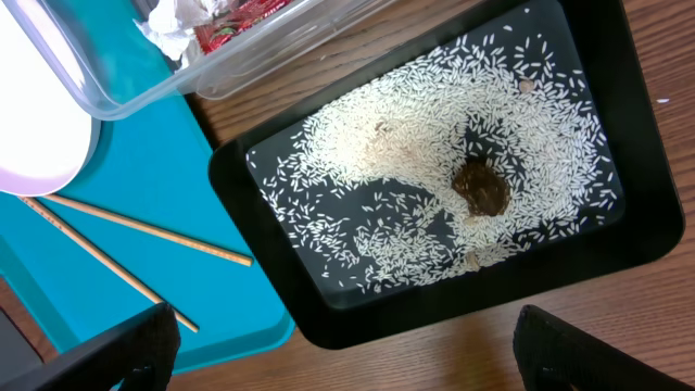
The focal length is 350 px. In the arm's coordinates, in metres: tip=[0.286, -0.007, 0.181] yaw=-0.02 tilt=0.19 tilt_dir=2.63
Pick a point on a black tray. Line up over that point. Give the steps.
Black tray: at (628, 243)
Where the gripper would land: (387, 159)
Error right in the picture ≈ 0.172 m
Error up in the picture ≈ -0.050 m
Picture right, in the arm's axes = (cos(yaw), sin(yaw)) = (cos(-0.02), sin(-0.02)) = (1.000, -0.020)
Picture up, in the arm's axes = (-sin(yaw), cos(yaw)) = (0.020, 1.000)
Move = error right × picture right + error up × picture up = 0.172 × (1.000, -0.020) + (-0.050) × (0.020, 1.000) = (0.171, -0.053) m
Target = tip + move = (0.286, -0.007) + (0.171, -0.053) = (0.457, -0.060) m
Distance to move = √(0.171² + (-0.053)²) = 0.179 m
Already lined up (within 0.02 m)? 0.179 ≥ 0.02, so no
